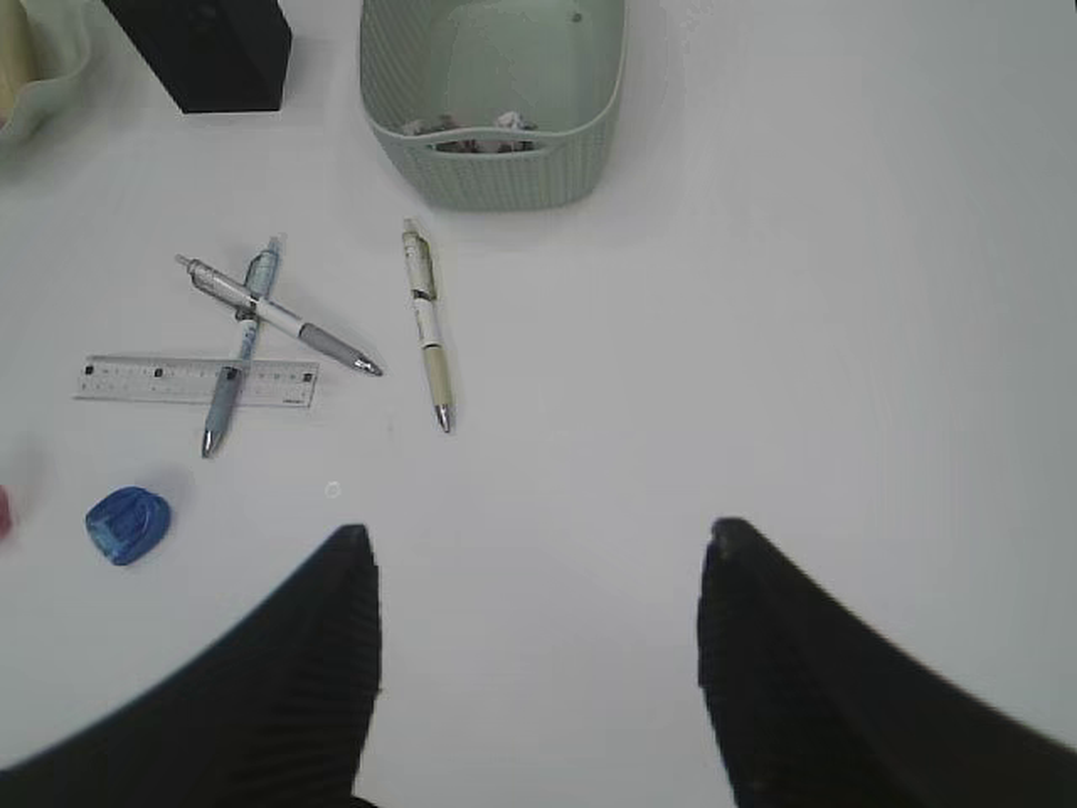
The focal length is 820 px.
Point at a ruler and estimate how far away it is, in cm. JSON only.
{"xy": [106, 377], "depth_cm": 52.4}
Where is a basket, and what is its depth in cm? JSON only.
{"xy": [468, 59], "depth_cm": 59.2}
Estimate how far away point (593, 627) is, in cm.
44.4
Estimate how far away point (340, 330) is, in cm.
52.3
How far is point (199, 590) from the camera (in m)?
0.470
